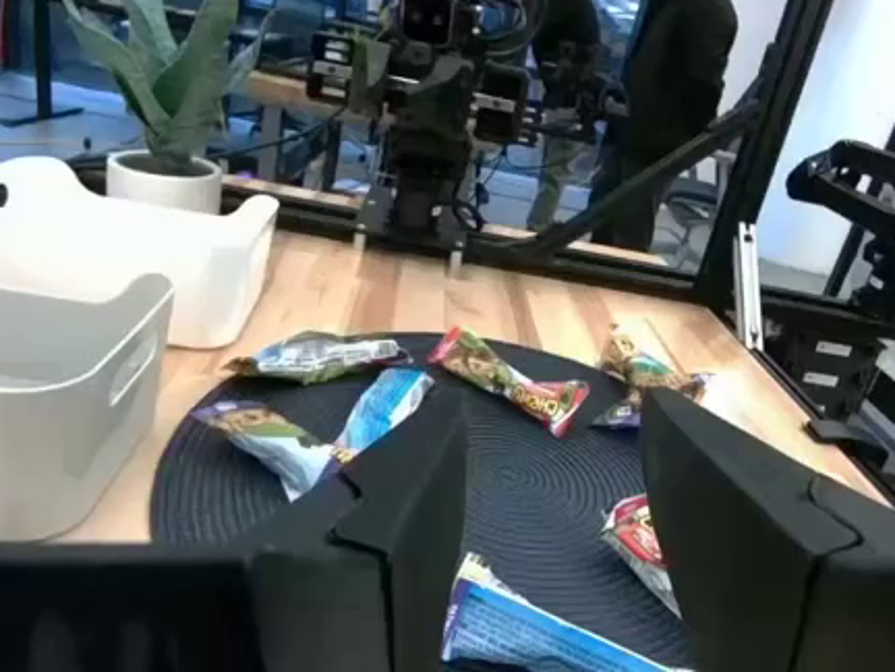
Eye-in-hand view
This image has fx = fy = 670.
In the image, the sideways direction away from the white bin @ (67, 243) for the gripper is right.
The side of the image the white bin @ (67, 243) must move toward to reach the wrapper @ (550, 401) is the right.
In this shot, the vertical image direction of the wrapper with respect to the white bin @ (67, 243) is down.
